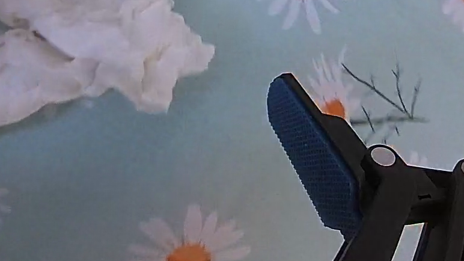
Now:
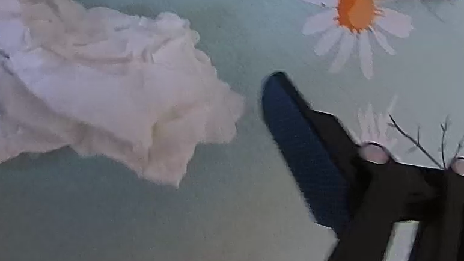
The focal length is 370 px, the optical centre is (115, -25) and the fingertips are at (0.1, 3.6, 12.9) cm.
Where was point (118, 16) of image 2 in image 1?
out of view
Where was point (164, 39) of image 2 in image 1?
[148, 2]
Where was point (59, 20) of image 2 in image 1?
out of view
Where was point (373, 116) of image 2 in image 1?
[326, 64]
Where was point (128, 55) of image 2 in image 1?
[121, 15]
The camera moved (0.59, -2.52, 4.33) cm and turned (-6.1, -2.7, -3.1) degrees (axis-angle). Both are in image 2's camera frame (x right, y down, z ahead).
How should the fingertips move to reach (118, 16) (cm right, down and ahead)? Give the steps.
Match in image 1: out of view, so can't triangulate
Depth ≈ 13.3 cm
Right of the camera = (x - centre x) × depth / focal length = (118 - 115) × 13.3 / 370 = 0.1 cm
Down from the camera = (y - centre y) × depth / focal length = (16 - (-25)) × 13.3 / 370 = 1.5 cm
Offset = (right, down, depth) - fingertips = (0.1, 1.5, 13.3) - (0.1, 3.6, 12.9) = (0.0, -2.1, 0.4) cm
Between the fingers? no
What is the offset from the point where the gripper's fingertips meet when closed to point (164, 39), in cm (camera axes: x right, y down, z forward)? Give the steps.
Match in image 1: (148, 2)
Lens distortion: small
With the camera's turn undone = (148, 2) rotated by (6.1, 2.7, 3.1) degrees = (165, -35)
Parallax in y = -35 - 39 = -74 px
Pixels from centre = -35 - (-25) = -10 px
Depth = (focal length × move down - pixels from centre × move ahead) / parallax = (370 × (-2.52) - (-10) × 4.33) / (-74) = (-932.4 - (-43.3)) / (-74) = -889.1 / (-74) = 12.0 cm
Right of the camera = (x - centre x) × depth / focal length = (164 - 115) × 12.0 / 370 = 1.6 cm
Down from the camera = (y - centre y) × depth / focal length = (39 - (-25)) × 12.0 / 370 = 2.1 cm
Offset = (right, down, depth) - fingertips = (1.6, 2.1, 12.0) - (0.1, 3.6, 12.9) = (1.5, -1.5, -0.9) cm
Between the fingers? maybe
